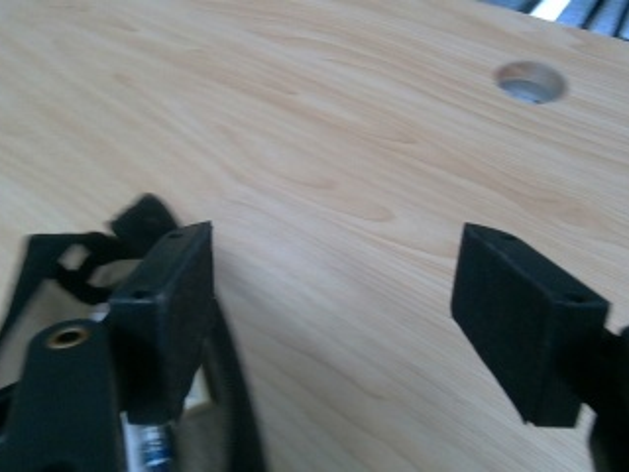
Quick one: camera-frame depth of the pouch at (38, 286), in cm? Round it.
about 16 centimeters
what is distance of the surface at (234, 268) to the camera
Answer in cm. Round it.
about 24 centimeters
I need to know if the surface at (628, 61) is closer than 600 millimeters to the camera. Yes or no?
yes
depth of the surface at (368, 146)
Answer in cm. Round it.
about 29 centimeters
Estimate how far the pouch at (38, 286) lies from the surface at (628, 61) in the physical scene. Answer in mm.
about 412 millimeters
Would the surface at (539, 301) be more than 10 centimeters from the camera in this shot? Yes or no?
no
